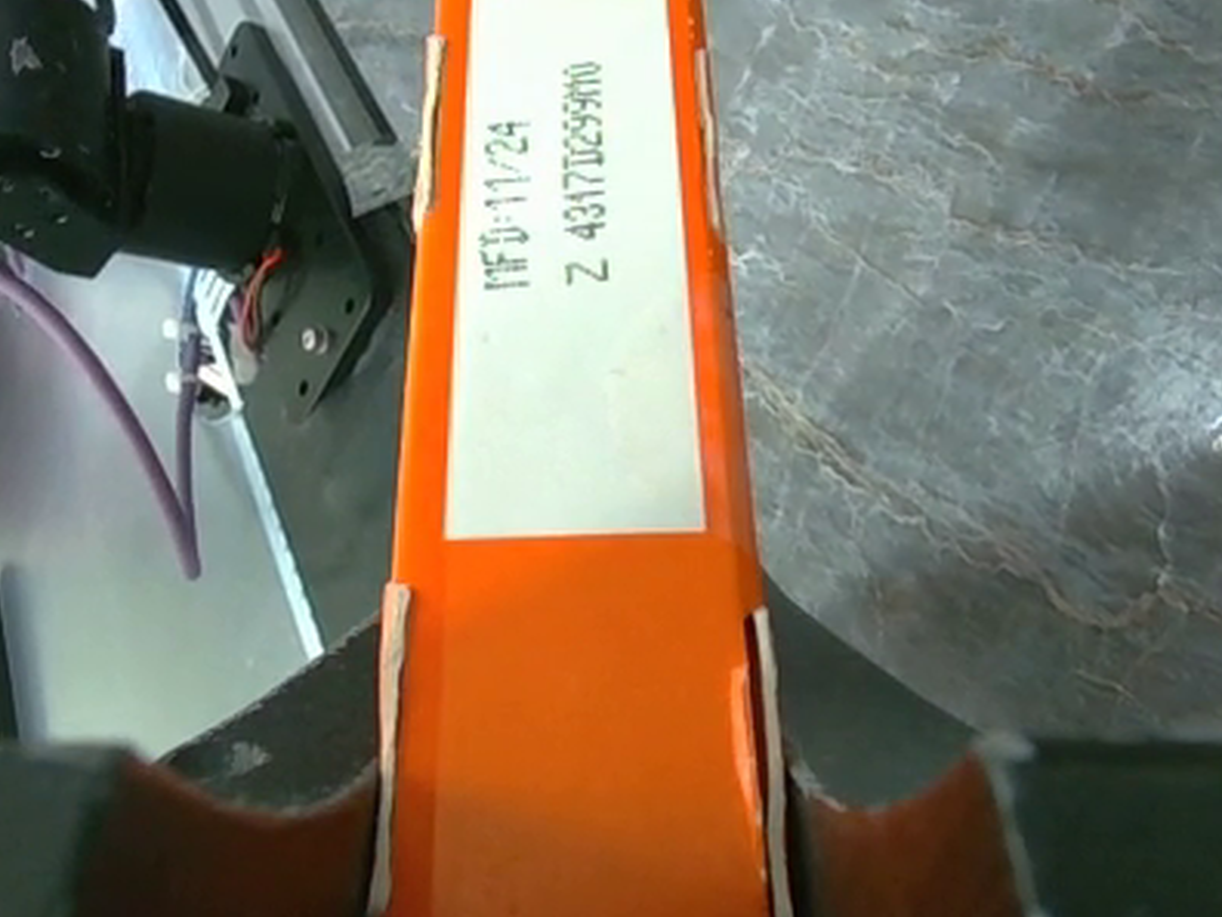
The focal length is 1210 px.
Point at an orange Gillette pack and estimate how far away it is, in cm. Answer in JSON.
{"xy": [581, 896], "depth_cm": 6.5}
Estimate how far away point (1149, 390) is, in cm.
22.1
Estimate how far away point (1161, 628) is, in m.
0.213
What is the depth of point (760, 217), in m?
0.300
